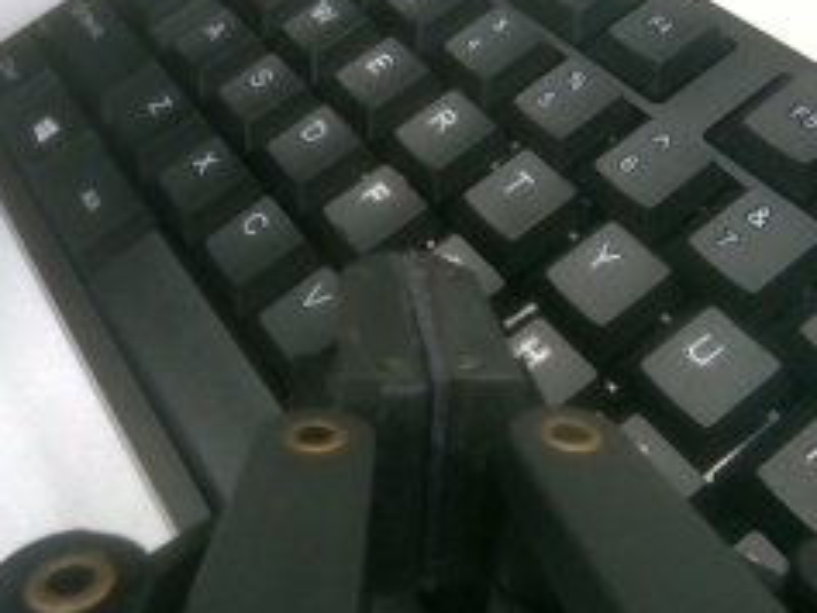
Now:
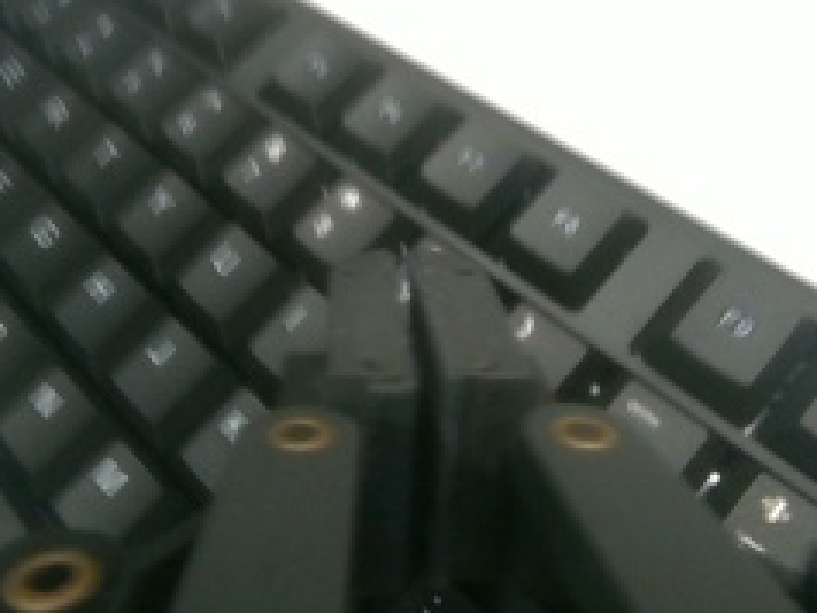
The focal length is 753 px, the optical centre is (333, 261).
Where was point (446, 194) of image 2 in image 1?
out of view
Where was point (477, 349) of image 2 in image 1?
on the gripper
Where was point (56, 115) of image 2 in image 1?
[445, 123]
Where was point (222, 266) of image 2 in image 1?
[703, 358]
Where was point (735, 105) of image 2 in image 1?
out of view
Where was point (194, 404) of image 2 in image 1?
hidden
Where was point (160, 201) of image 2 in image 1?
[602, 256]
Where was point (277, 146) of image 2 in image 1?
[762, 212]
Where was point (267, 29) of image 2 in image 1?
[713, 58]
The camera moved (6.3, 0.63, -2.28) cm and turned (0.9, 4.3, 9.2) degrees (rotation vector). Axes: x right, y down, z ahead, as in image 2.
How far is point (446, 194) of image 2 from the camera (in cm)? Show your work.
In image 1: out of view, so can't triangulate
Depth by eye: about 12.4 cm
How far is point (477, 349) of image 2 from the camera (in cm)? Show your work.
In image 1: it moves with the camera, so can't triangulate
Depth by eye: about 7.6 cm
